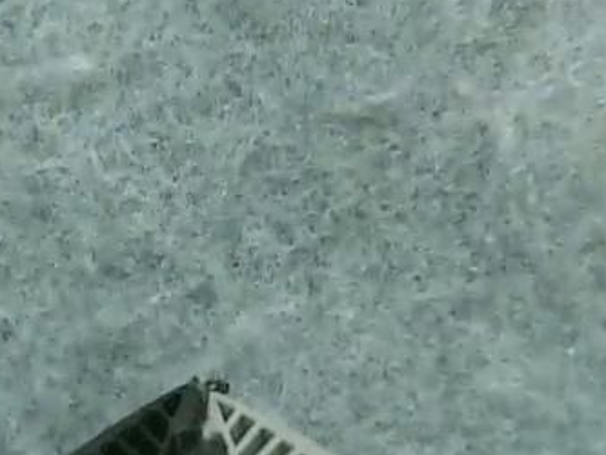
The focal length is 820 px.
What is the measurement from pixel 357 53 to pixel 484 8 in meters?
0.023

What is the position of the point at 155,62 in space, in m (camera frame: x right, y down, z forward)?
(-0.026, -0.029, 0.144)

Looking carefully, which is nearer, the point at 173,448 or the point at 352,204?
the point at 173,448

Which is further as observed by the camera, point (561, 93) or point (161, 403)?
point (561, 93)

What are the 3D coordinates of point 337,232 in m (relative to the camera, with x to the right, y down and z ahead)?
(0.006, 0.001, 0.140)

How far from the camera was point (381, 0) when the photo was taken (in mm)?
146

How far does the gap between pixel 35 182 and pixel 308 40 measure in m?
0.053

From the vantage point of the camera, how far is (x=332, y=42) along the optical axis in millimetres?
145

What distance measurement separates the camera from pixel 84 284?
0.455ft

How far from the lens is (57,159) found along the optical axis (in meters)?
0.142

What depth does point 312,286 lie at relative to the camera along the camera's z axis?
0.138 meters

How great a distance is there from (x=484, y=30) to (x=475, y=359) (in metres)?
0.056

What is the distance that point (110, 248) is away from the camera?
140 millimetres

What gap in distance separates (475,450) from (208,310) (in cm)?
5.0

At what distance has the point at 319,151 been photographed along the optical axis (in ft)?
0.465

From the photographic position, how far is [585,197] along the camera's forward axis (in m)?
0.140

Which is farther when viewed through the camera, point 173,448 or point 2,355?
point 2,355

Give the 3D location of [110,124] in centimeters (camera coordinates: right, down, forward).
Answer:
(-3.4, -1.8, 14.3)

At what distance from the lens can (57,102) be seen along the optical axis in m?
0.143

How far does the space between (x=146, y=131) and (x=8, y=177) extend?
0.084 ft
